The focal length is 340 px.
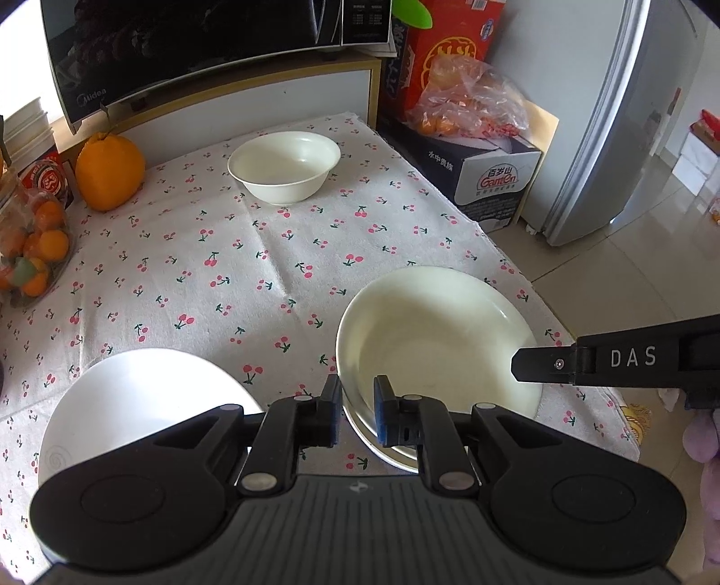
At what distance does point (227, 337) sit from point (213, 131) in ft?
1.10

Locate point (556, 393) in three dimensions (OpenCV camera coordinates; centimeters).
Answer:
(14.9, 6.6, 21.2)

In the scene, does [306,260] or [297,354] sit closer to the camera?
[297,354]

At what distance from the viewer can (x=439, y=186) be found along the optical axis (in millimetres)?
619

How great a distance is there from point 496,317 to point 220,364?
7.30 inches

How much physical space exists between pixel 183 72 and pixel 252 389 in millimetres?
365

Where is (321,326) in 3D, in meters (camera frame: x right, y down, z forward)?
(-0.026, 0.015, 0.242)

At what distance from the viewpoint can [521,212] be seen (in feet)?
2.51

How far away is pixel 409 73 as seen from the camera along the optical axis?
0.54 metres

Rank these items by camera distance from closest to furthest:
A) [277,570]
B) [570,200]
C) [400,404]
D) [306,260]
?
[277,570] → [400,404] → [306,260] → [570,200]

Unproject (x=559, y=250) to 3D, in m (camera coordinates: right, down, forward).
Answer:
(0.529, -0.144, 0.754)

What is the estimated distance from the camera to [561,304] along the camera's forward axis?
65.9 cm

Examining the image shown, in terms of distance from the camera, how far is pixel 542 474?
0.185 ft

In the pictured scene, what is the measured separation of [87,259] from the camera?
26.6 centimetres

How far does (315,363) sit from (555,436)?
0.571ft

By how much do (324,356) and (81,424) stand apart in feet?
0.59

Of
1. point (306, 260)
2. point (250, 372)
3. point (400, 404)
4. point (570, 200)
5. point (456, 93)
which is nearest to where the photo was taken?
point (400, 404)

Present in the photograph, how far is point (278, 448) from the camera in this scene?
0.07 metres

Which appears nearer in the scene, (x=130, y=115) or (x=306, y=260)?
(x=306, y=260)

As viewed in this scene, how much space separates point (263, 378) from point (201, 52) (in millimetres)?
370

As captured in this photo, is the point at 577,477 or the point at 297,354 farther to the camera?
the point at 297,354

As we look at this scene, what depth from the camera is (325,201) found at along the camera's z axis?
32.5cm

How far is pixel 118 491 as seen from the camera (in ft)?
0.15
